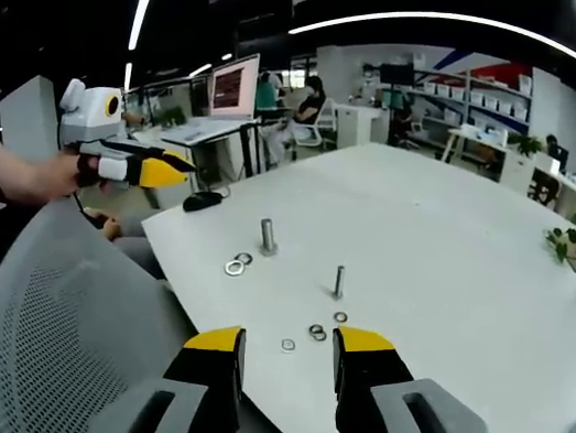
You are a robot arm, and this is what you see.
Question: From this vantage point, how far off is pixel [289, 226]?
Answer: 50.7cm

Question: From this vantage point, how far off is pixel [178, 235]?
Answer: 49.5cm

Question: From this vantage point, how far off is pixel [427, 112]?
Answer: 422.9cm

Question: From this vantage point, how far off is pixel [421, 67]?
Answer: 396.8cm

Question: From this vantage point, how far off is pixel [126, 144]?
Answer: 23.2cm

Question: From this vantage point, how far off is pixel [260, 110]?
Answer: 210.9cm

